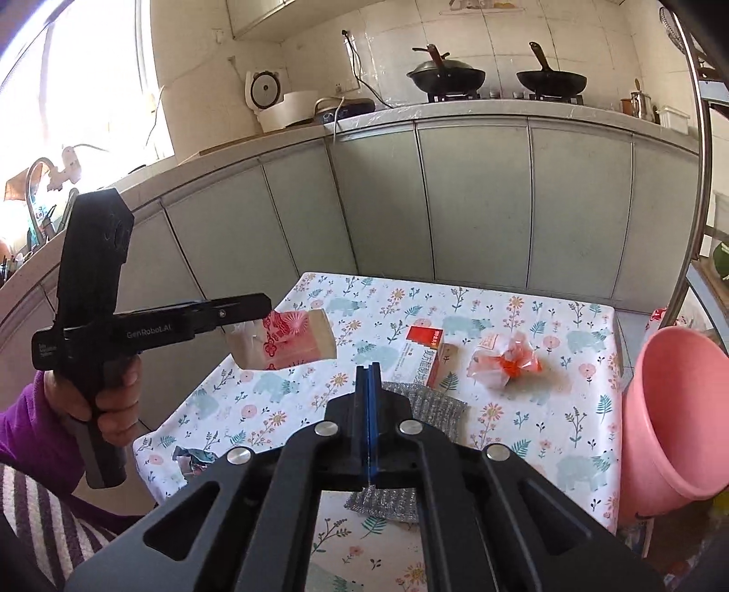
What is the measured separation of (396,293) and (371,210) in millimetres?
788

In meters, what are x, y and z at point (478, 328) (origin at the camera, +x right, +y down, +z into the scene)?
(0.144, 0.036, 0.338)

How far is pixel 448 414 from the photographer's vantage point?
0.760ft

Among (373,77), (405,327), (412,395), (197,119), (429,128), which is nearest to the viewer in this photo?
(412,395)

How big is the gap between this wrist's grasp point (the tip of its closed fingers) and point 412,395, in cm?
13.3

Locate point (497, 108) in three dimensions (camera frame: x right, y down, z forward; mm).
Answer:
(418, -612, 665)

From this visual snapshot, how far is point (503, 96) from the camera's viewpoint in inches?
39.20

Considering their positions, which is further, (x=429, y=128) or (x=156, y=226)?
(x=429, y=128)

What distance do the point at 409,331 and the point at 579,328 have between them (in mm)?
226

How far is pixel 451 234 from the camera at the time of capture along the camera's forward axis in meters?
1.033

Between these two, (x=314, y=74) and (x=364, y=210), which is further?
(x=314, y=74)

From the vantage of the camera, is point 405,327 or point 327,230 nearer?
point 405,327

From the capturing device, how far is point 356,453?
73mm

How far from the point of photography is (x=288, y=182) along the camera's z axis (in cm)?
88.0

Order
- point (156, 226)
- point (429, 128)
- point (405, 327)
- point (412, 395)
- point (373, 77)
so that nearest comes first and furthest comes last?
point (412, 395) → point (405, 327) → point (156, 226) → point (429, 128) → point (373, 77)

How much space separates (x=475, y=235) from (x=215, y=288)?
2.971 feet

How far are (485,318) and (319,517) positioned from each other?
0.303 m

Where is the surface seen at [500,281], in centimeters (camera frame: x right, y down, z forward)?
(54.8, -7.8, 105.3)

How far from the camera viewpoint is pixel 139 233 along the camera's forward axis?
1.562ft

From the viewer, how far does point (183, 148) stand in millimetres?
946

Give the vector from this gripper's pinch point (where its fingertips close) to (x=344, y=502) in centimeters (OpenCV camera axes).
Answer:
(-2.0, 13.8, 6.7)

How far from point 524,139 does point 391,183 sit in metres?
0.529

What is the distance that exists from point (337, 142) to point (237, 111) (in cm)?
69.4

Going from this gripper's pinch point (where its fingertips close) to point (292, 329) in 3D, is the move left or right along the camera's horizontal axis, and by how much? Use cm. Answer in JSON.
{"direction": "left", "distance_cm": 5.9}

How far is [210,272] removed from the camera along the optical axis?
2.206ft

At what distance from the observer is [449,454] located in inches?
2.59

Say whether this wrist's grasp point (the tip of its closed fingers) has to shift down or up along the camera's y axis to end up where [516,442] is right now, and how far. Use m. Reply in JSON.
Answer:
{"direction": "down", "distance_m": 0.094}
